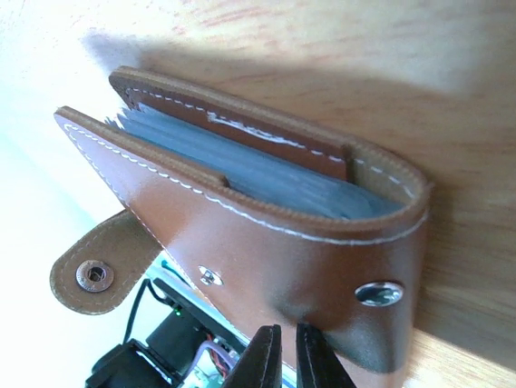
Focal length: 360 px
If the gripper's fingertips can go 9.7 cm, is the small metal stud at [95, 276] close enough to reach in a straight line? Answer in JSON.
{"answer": true}

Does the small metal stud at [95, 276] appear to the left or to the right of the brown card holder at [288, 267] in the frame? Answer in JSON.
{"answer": "left"}

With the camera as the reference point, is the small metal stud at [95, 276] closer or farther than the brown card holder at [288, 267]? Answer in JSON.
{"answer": "farther"}

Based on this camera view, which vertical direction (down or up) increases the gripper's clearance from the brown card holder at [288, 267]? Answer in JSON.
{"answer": "down"}

